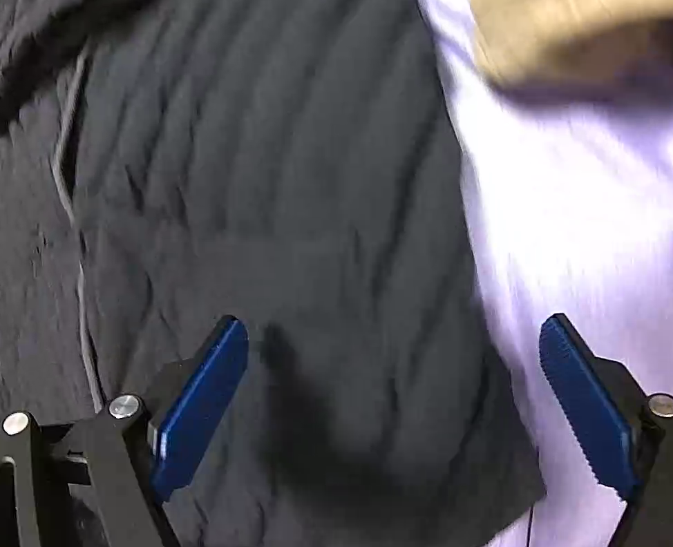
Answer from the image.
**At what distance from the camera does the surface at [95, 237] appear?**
190 millimeters.

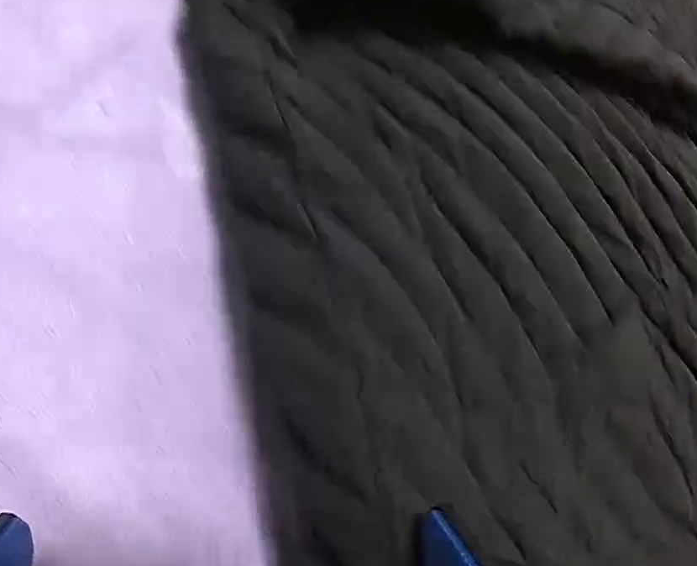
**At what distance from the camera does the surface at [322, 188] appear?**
152 millimeters.

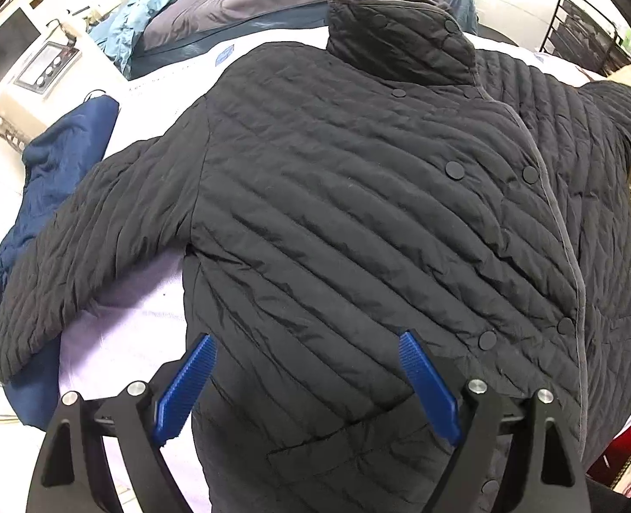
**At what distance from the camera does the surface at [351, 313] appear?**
168 millimeters.

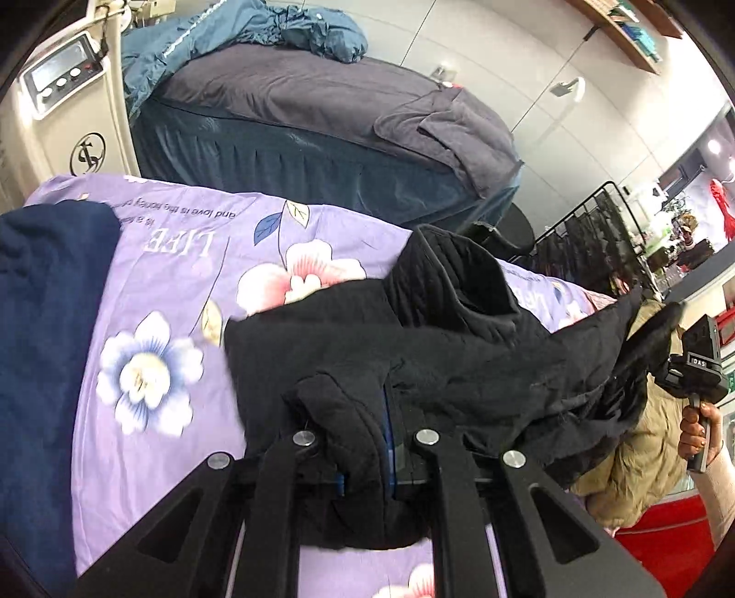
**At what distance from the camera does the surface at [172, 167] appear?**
870 millimeters.

